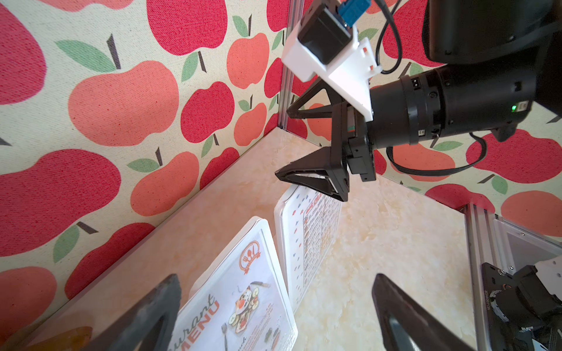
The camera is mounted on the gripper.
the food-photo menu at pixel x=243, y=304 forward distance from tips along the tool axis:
2.5 inches
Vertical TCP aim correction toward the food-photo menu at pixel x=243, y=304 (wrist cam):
Down
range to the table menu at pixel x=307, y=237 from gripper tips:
8.8 inches
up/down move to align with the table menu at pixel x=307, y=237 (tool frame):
Down by 5.4 inches
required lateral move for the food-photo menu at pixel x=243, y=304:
Left
